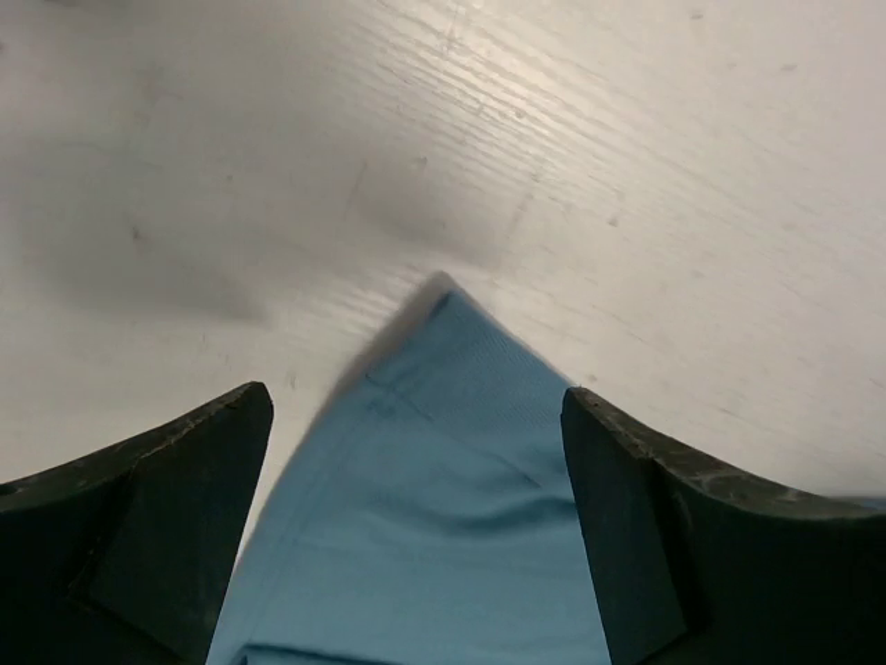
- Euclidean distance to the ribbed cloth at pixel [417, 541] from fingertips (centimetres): 11
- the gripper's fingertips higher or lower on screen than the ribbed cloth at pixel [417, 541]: higher
